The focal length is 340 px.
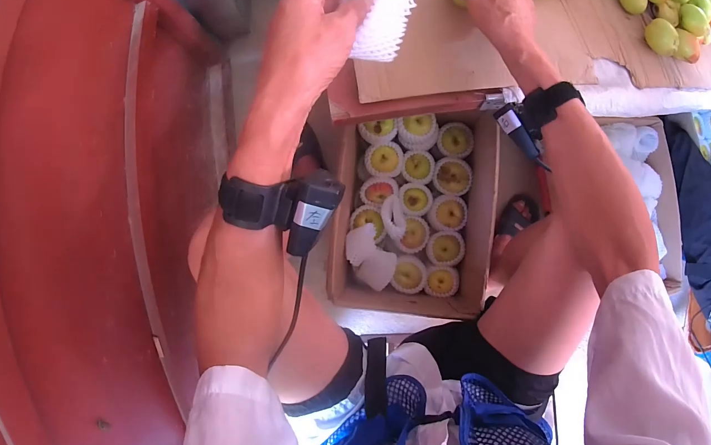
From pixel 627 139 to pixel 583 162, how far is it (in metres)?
0.48

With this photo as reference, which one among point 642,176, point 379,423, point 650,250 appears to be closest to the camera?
point 650,250

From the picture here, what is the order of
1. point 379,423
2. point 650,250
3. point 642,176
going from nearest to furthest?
point 650,250 → point 379,423 → point 642,176

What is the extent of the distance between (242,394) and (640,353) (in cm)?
32.4

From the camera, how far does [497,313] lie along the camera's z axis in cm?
42.2

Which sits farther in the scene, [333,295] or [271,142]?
[333,295]

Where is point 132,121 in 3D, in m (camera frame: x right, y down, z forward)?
(-0.357, -0.159, 0.443)

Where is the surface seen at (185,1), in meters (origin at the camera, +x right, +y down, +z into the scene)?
(-0.390, -0.491, 0.578)

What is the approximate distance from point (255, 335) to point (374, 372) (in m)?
0.23

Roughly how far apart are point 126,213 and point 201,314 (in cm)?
29.6

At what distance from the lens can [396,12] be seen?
9.98 inches

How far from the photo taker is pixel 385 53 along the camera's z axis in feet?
0.90

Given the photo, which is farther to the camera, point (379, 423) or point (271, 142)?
point (379, 423)

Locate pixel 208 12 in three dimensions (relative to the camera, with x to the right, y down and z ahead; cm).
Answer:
(-36.6, -50.9, 66.6)

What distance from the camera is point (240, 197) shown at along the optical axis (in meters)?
0.24

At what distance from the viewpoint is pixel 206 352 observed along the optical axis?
0.28m

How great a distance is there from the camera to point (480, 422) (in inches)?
10.79

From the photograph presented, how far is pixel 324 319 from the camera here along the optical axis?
446 millimetres

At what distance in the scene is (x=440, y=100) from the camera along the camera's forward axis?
1.316 ft

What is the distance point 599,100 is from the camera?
367 mm

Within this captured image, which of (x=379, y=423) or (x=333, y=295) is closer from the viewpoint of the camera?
(x=379, y=423)

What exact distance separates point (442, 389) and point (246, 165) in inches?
14.46

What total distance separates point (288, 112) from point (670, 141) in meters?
0.80
